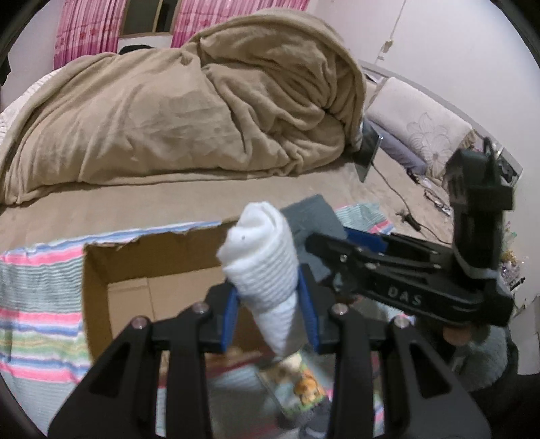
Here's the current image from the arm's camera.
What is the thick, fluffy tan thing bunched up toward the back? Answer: It is a soft blanket.
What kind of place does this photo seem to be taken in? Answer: It looks like a bedroom, with the things resting on a bed.
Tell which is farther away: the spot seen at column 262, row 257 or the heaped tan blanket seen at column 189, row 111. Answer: the heaped tan blanket
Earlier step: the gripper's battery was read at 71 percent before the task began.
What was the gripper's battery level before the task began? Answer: The battery was at 71 percent.
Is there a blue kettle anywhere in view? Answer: No, there isn't.
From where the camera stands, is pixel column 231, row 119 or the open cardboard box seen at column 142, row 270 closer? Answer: the open cardboard box seen at column 142, row 270
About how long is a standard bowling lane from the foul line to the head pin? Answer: 60 feet, about 18 metres
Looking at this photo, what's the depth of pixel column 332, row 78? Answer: approximately 37.0 centimeters
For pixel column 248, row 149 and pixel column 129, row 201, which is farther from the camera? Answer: pixel column 248, row 149
